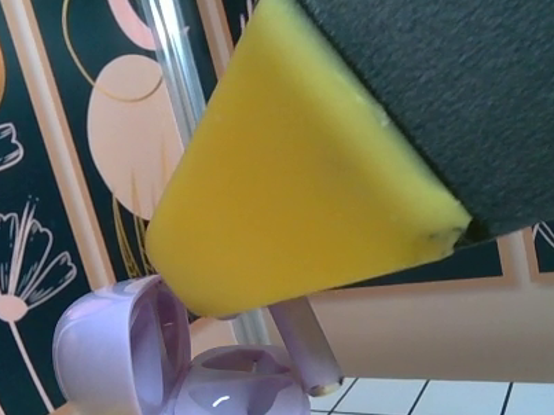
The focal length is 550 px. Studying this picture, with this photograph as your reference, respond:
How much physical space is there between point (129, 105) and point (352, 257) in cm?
78.1

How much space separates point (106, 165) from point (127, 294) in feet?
2.295

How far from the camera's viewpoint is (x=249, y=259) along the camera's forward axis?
0.066 metres

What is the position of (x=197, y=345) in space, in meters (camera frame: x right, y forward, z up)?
(-0.125, 0.829, -0.216)

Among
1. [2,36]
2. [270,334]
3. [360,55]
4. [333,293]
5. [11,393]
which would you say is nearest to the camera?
[360,55]

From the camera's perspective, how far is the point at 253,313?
0.911m

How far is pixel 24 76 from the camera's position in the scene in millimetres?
650

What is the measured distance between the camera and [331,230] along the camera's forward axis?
0.200 feet

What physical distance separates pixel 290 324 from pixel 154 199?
2.455ft

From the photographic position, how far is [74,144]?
698 mm

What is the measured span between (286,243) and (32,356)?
62.2 centimetres

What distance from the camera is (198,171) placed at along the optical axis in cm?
6.5

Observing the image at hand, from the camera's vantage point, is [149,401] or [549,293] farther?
[549,293]

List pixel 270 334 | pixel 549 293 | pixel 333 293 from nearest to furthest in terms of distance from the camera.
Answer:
pixel 549 293
pixel 333 293
pixel 270 334

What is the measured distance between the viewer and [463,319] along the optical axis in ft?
2.456

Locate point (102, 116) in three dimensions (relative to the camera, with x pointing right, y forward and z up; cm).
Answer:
(-24.1, 74.6, 12.6)

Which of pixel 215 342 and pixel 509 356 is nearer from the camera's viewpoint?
pixel 509 356

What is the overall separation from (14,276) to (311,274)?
614 millimetres

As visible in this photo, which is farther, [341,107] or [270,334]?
[270,334]

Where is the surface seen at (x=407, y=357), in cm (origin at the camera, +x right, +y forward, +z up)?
(19.2, 80.0, -22.2)

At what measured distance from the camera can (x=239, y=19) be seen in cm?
82.0

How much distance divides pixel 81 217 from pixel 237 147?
672 mm

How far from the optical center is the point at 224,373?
0.263 ft
